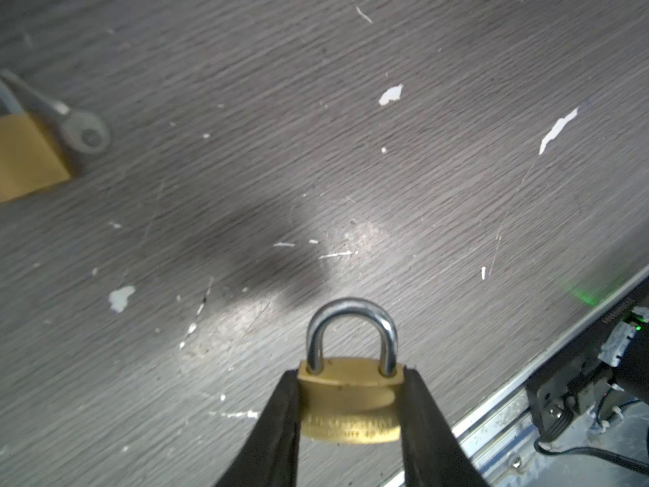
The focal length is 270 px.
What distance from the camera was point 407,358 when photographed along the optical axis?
0.166 meters

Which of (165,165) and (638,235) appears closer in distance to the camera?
(165,165)

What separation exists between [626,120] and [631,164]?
3.2cm

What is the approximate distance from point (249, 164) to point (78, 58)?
0.057 meters

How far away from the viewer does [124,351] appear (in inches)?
4.79

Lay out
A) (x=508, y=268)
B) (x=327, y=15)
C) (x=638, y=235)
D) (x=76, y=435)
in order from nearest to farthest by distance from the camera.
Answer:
1. (x=327, y=15)
2. (x=76, y=435)
3. (x=508, y=268)
4. (x=638, y=235)

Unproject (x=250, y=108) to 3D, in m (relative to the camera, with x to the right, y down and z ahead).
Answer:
(-0.028, -0.049, 0.107)

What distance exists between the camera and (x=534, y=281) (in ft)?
0.584

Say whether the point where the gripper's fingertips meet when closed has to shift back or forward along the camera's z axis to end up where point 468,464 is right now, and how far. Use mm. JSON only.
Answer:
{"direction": "back", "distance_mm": 38}

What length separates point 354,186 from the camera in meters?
0.126

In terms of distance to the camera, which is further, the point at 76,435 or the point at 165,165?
the point at 76,435

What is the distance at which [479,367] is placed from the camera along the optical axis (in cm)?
18.7

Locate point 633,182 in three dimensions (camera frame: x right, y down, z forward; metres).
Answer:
(0.227, -0.042, 0.178)

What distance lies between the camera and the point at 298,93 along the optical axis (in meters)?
0.109

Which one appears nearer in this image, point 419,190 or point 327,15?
point 327,15

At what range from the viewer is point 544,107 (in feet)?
0.462

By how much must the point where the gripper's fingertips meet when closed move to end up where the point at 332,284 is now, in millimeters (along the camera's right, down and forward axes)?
(-3, -28, 42)

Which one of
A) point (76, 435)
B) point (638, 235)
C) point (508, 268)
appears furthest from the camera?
point (638, 235)

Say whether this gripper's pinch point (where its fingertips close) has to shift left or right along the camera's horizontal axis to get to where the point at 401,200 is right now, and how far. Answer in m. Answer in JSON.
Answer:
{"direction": "right", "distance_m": 0.032}

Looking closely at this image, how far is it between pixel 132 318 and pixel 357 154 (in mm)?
114

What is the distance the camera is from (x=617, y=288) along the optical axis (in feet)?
0.685

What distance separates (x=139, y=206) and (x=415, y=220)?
12.1cm

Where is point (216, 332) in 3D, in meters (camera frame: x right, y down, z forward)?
(-0.048, 0.037, 0.129)

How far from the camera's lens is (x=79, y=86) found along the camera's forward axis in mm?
93

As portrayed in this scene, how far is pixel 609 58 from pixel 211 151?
22.7cm

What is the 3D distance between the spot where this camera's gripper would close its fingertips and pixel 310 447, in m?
0.095

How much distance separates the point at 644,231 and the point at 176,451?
13.80 inches
